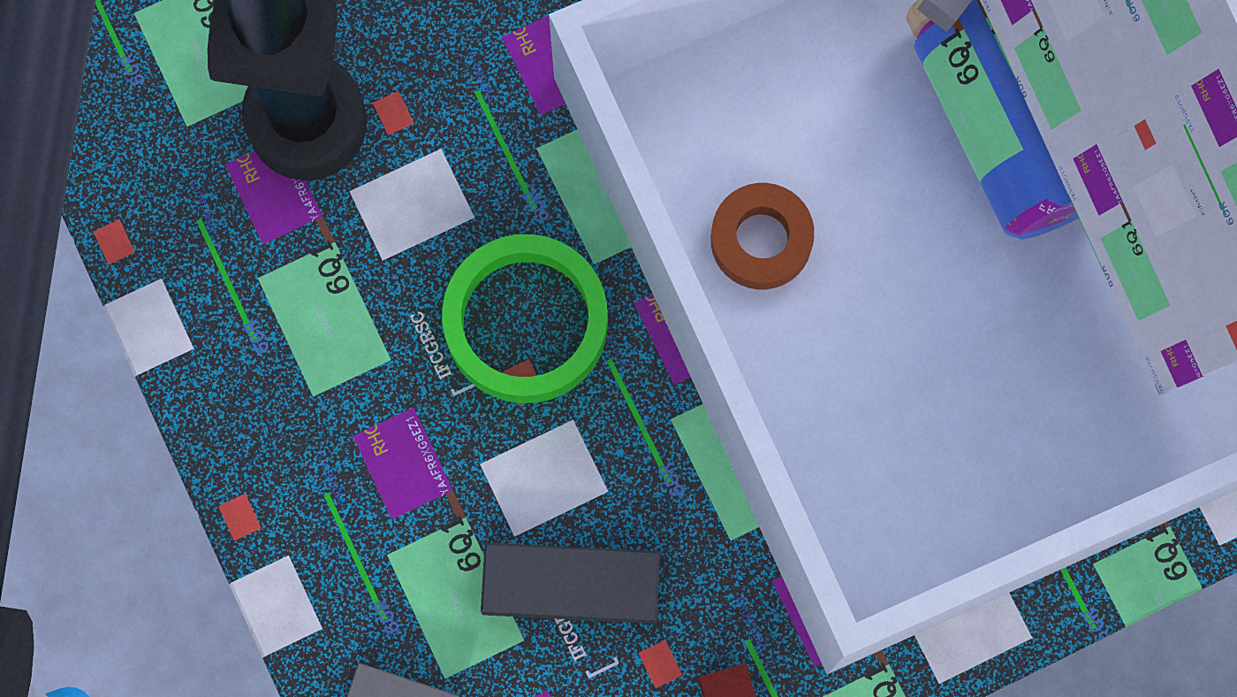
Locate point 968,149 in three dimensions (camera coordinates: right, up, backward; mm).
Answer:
(208, 118, -1538)

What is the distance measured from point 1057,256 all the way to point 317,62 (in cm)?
47.1

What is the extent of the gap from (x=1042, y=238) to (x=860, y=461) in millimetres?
178

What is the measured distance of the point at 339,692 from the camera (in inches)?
59.87

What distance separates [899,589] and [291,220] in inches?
16.91

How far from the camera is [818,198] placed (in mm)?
1578

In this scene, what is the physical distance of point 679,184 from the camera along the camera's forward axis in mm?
1580

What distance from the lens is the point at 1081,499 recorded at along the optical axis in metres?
1.540

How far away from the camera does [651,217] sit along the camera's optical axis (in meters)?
1.455

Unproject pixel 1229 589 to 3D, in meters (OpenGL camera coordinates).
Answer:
(0.518, -0.204, -2.195)

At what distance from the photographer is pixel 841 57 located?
5.237 feet

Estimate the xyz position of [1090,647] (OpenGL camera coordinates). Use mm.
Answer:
(399, -252, -2186)

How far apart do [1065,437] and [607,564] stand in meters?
0.285

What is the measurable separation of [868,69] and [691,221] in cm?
14.6

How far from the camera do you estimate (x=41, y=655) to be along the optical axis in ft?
7.170

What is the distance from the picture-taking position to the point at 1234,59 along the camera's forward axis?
133.3cm

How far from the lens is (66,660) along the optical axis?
2.185 meters

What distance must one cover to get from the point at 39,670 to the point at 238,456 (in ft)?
2.348
